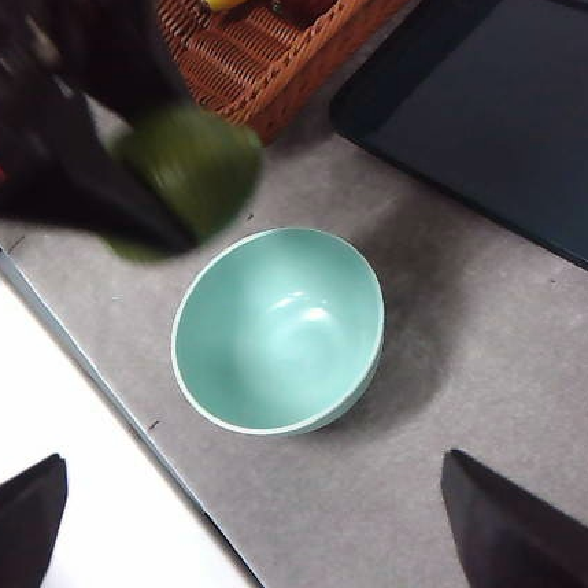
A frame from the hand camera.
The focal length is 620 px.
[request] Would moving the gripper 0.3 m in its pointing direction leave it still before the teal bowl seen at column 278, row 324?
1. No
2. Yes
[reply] 1
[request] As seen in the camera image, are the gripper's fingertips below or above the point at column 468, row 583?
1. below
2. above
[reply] 2
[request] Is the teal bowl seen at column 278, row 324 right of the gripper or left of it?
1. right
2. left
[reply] 1
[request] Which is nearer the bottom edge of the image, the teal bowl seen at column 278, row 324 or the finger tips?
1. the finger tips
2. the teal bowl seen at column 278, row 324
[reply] 1
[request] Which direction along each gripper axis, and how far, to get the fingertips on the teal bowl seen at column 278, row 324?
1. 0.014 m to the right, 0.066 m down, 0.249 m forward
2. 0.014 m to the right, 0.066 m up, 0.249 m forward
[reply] 1
